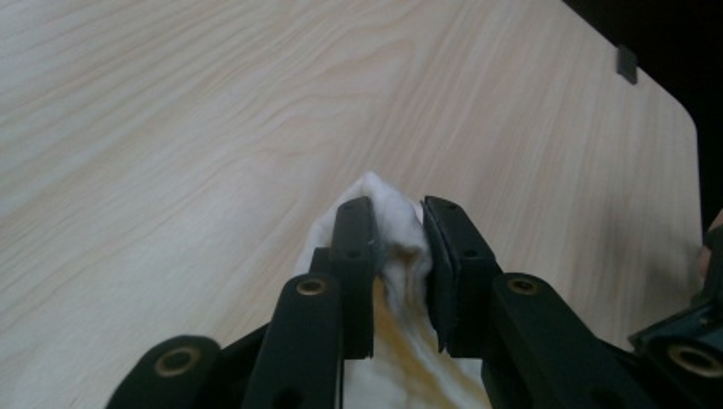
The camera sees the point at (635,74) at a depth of 31.6 centimeters.
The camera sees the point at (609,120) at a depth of 27.1 centimeters.
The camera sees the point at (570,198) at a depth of 21.4 centimeters.
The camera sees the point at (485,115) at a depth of 21.4 centimeters.
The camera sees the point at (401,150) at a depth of 17.6 centimeters.
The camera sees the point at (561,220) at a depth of 20.2 centimeters.
